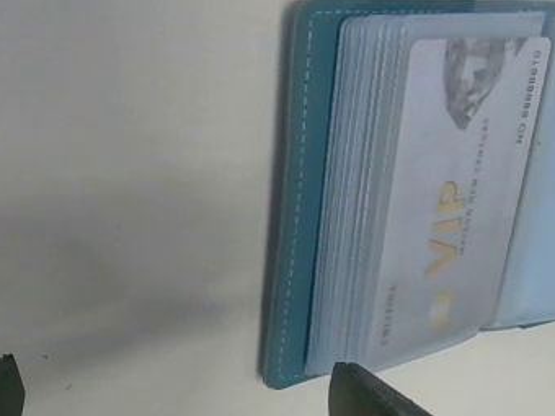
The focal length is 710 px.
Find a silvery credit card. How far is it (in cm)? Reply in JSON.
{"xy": [475, 77], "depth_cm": 17.7}
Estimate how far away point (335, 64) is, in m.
0.17
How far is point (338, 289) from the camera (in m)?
0.19
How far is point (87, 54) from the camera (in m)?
0.15
